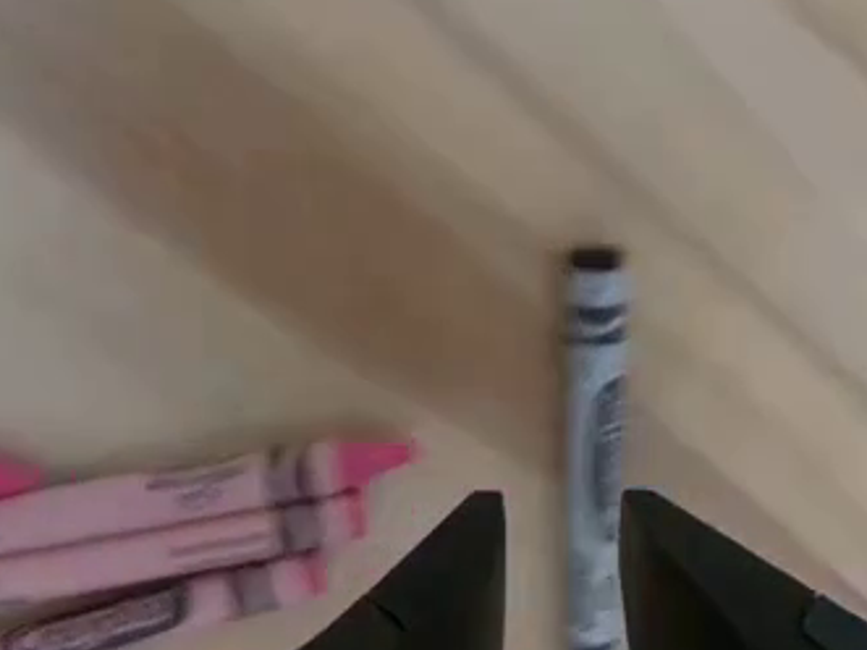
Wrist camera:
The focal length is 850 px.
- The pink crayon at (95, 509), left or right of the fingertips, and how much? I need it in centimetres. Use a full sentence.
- Seen from the wrist camera, the pink crayon at (95, 509) is offset from the fingertips by 6.8 cm left.
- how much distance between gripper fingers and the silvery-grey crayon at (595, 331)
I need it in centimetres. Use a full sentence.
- From the end effector fingertips to the silvery-grey crayon at (595, 331) it is 3.5 cm.
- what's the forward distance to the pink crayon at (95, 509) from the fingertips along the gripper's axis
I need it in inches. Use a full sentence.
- The fingertips would come level with the pink crayon at (95, 509) after a forward move of 0.5 in.
